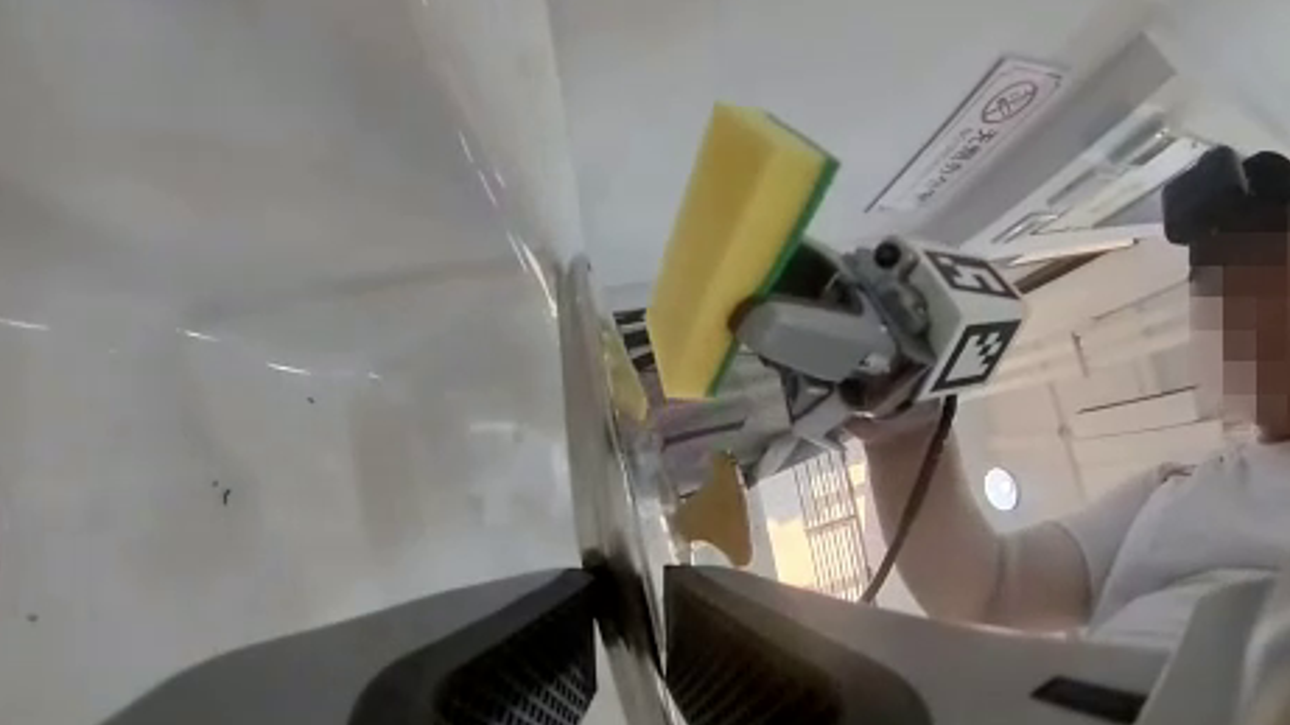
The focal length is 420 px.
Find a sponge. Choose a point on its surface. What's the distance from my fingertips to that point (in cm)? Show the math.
Where the fingertips would meet: pixel (655, 547), depth: about 11.0 cm
Sponge: pixel (756, 186), depth: about 15.0 cm
Ahead = object depth - fingertip depth = 15.0 - 11.0 = 4.0 cm
Right of the fingertips: about 4.2 cm
Down from the fingertips: about -11.8 cm
Total distance = sqrt(ahead^2 + right^2 + down^2) = sqrt(4.0^2 + 4.2^2 + (-11.8)^2) = 13.1 cm
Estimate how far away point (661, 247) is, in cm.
43.6
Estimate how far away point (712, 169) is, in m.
0.17
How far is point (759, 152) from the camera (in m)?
0.14
